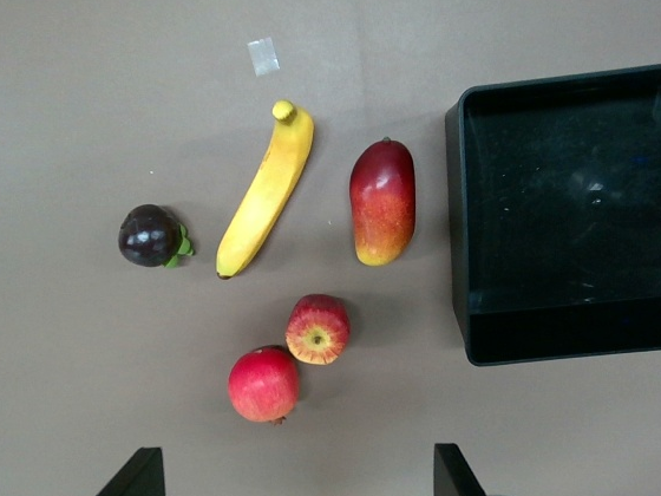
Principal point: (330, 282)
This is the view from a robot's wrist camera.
Where in 3D space is the banana, relative to the camera? Use the camera axes x right, y down, z forward and give the answer in metres.
-0.044, -0.113, 0.432
Find the apple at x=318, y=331 in the camera frame (x right, y down, z forward) and report its coordinates in metres.
-0.013, 0.049, 0.459
